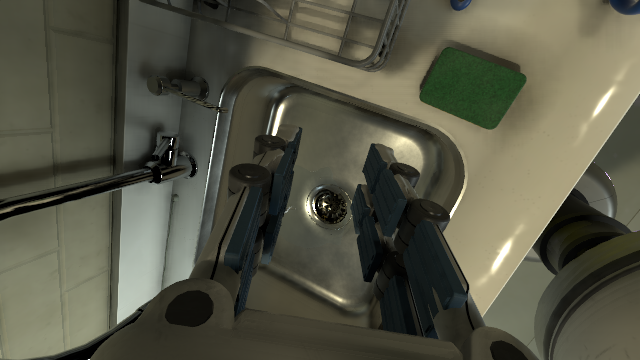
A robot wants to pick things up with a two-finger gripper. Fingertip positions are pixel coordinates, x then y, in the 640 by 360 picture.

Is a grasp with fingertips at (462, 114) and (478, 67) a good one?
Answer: No

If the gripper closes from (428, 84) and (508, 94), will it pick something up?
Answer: No

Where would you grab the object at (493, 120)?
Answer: [[447, 123], [488, 53]]

